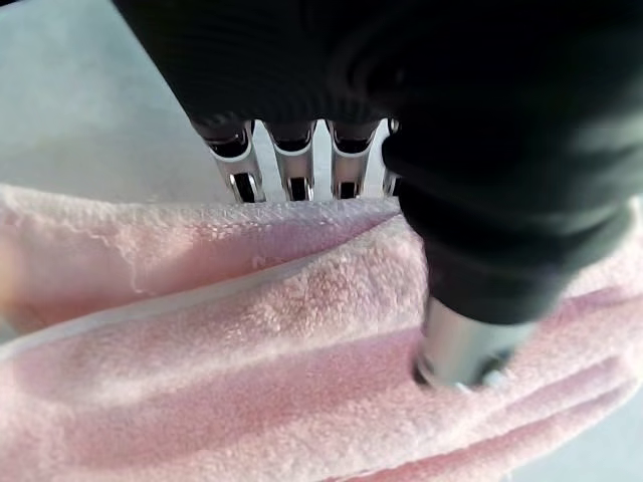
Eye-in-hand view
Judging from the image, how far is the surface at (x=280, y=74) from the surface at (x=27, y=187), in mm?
around 179 millimeters
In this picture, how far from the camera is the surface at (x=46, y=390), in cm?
around 13.5 centimeters
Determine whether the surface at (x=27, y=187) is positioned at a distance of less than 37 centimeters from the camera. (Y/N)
Y
